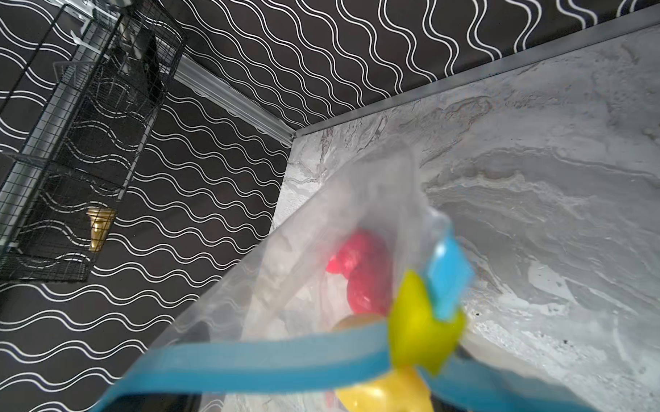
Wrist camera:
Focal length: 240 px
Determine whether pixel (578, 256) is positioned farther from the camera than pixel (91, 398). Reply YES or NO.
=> NO.
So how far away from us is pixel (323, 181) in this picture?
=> ~47.4 centimeters.
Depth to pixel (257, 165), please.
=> ~60.6 centimeters.
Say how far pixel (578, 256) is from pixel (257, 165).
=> ~57.0 centimeters.
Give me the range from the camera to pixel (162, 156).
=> ~46.0 centimeters.
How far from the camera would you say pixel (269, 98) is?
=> ~53.9 centimeters.
